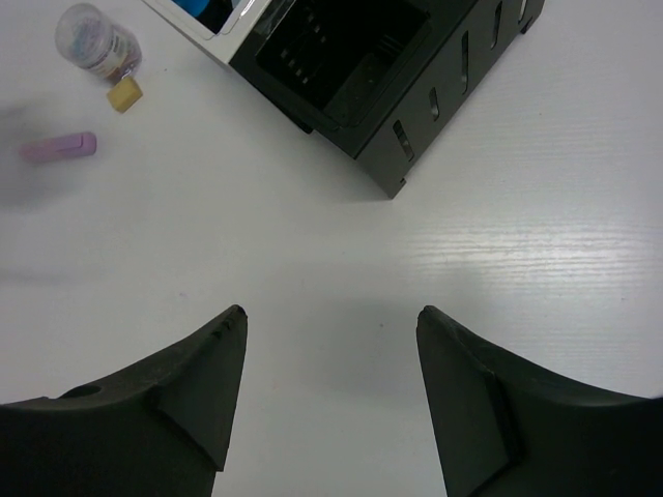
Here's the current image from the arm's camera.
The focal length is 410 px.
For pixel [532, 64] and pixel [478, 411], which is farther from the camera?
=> pixel [532, 64]
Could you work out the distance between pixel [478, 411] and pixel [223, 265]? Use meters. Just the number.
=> 0.337
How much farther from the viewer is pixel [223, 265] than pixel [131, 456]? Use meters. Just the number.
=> 0.326
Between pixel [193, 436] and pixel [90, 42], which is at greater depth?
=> pixel [90, 42]
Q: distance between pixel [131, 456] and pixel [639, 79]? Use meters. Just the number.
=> 0.384
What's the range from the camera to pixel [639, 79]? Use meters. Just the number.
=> 0.299
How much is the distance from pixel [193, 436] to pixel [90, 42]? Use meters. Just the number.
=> 0.441
